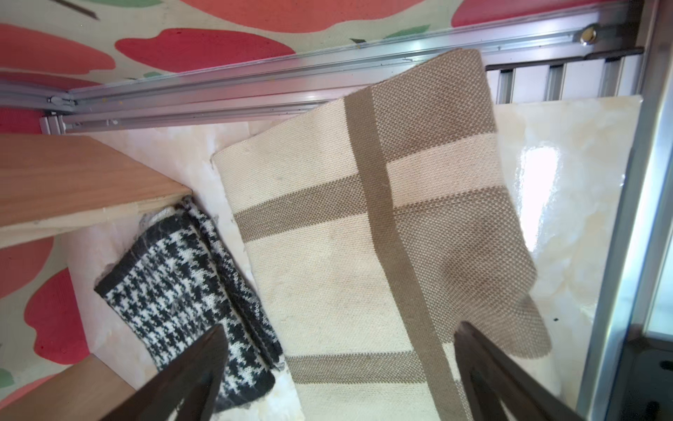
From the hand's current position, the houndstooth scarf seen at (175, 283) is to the left.
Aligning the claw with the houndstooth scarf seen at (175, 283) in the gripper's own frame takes 17.6cm to the left and 9.7cm down.
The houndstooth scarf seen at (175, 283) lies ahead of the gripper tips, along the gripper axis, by 13.0cm.
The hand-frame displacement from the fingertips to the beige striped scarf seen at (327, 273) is 0.9cm to the left, 5.5cm down and 10.1cm forward.
